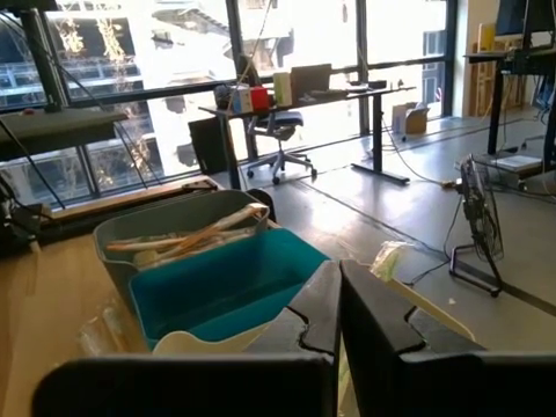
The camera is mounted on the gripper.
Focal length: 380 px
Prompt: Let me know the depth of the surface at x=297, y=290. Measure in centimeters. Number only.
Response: 34.2

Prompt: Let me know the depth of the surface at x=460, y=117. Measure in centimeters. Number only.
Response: 503.9

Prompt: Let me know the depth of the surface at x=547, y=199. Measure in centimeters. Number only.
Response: 250.1

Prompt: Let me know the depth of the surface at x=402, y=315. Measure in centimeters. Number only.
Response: 6.9

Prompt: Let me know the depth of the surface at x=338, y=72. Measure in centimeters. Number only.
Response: 406.9

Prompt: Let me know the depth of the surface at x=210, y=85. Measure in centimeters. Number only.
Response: 362.4

